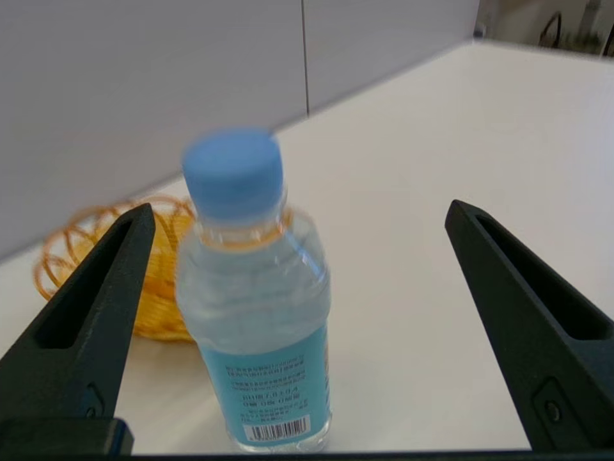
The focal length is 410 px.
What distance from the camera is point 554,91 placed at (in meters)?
0.576

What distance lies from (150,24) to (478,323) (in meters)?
0.367

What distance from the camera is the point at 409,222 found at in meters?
0.377

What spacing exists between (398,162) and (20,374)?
42.8cm

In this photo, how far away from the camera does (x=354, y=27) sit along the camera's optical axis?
21.36 inches

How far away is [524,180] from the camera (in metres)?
0.418

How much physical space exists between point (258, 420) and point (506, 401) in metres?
0.151

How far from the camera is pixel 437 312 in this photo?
0.297 metres

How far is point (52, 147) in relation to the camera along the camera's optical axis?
35.1 centimetres

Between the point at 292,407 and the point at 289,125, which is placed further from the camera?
the point at 289,125

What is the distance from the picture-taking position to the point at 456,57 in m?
0.707

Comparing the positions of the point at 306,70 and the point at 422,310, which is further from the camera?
the point at 306,70

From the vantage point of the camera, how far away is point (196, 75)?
417 millimetres

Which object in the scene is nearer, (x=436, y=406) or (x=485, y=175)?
(x=436, y=406)

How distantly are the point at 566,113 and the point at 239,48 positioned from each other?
40.1 cm

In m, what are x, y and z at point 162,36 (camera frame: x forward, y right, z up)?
(0.375, -0.135, 0.181)

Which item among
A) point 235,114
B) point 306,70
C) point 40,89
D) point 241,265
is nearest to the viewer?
point 241,265

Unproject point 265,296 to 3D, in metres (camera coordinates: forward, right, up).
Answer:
(0.141, -0.015, -0.023)

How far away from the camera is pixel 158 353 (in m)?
0.278

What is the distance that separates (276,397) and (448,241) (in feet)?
0.760

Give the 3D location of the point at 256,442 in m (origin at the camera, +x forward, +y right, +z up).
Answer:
(0.197, -0.025, -0.103)

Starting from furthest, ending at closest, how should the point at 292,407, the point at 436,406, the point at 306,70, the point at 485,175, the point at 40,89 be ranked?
the point at 306,70 → the point at 485,175 → the point at 40,89 → the point at 436,406 → the point at 292,407

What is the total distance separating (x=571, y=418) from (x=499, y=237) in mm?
45
